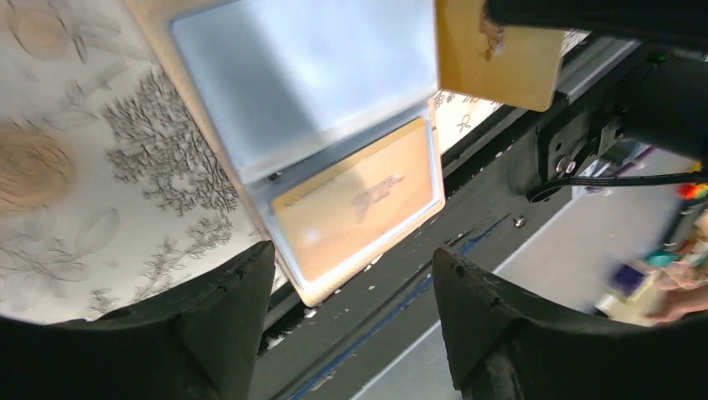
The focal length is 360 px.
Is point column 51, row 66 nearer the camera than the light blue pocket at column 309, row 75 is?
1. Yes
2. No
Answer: 1. Yes
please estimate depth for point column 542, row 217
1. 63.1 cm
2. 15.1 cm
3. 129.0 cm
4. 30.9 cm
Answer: 4. 30.9 cm
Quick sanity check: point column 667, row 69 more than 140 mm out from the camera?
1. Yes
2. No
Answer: 1. Yes
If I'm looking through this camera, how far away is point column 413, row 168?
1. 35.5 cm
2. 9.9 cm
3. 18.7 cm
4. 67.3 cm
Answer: 3. 18.7 cm
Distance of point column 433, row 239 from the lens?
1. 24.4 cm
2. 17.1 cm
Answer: 1. 24.4 cm
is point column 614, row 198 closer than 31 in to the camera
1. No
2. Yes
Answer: 2. Yes
